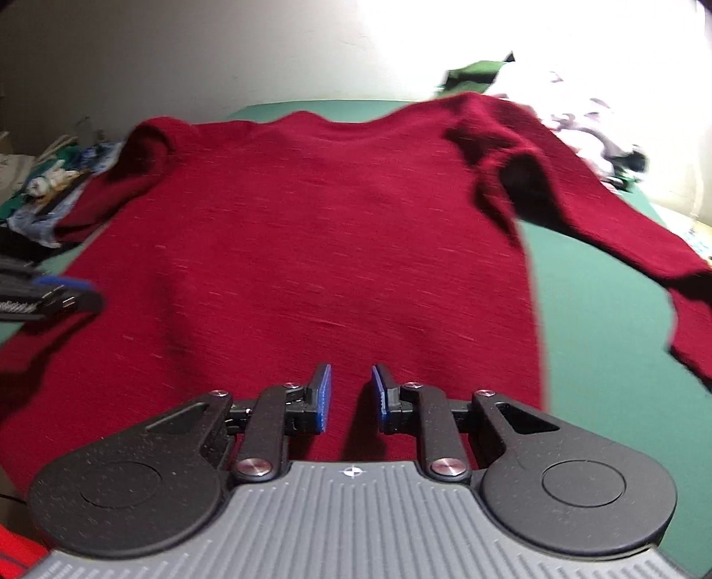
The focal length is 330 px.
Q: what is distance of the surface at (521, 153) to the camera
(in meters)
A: It's 0.257 m away.
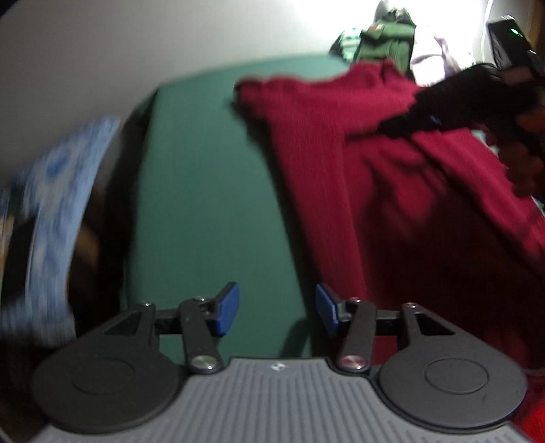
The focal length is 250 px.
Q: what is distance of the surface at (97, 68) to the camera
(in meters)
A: It's 0.367 m away.
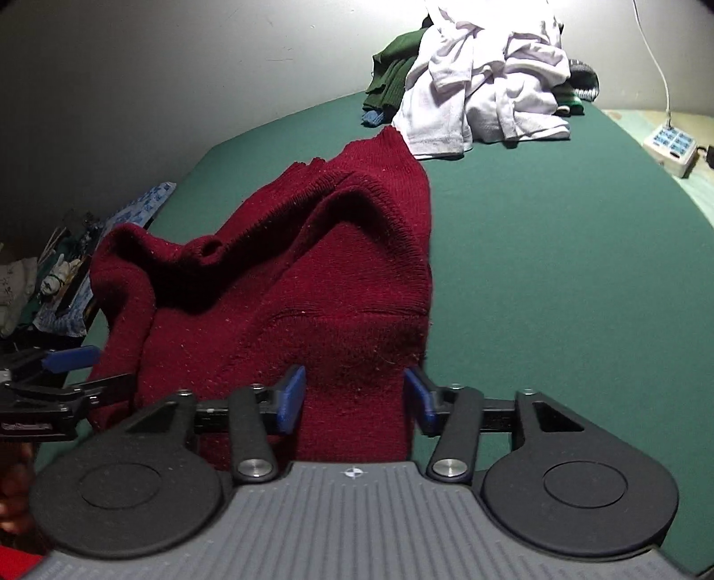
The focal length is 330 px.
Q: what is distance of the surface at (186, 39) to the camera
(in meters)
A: It's 0.503 m away.
